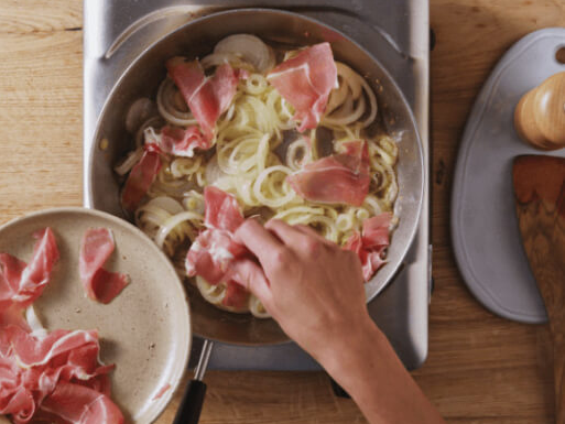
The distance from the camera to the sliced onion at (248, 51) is 71.5 cm.
